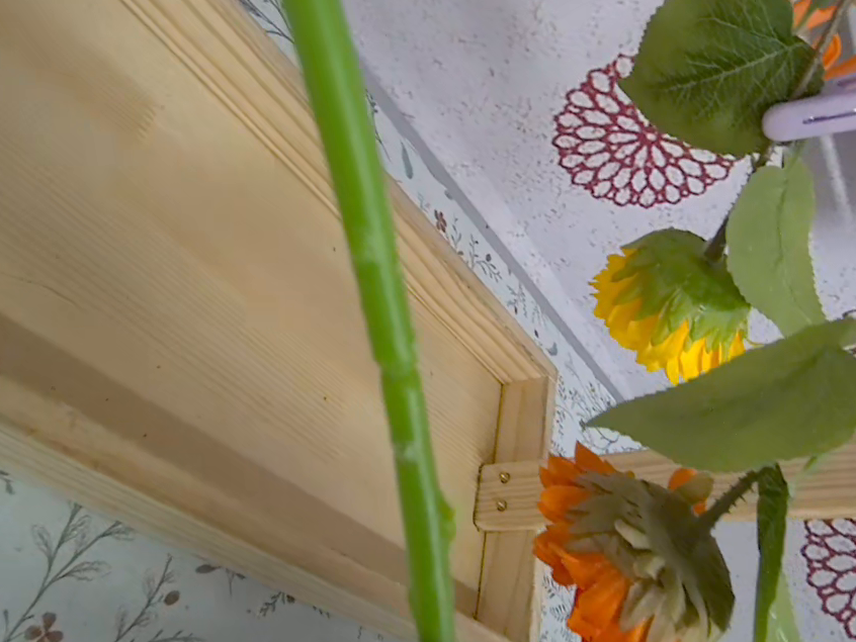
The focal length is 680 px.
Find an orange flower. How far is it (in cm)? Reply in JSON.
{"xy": [622, 544], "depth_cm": 23.6}
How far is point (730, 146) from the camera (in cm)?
29.1
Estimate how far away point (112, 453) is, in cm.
25.6
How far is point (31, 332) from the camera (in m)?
0.285
